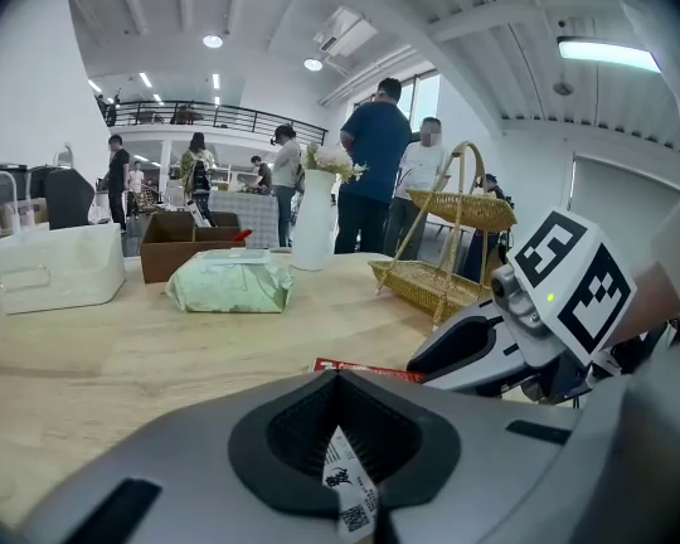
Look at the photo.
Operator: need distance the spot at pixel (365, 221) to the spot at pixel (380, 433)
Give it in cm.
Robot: 141.8 centimeters
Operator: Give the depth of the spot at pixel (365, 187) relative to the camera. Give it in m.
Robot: 1.248 meters
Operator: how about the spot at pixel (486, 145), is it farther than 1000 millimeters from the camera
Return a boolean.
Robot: true
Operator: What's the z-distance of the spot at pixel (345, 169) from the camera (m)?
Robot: 0.407 meters
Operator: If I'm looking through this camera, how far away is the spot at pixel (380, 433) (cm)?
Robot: 6.5 centimeters
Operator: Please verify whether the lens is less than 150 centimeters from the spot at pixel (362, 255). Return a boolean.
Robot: true
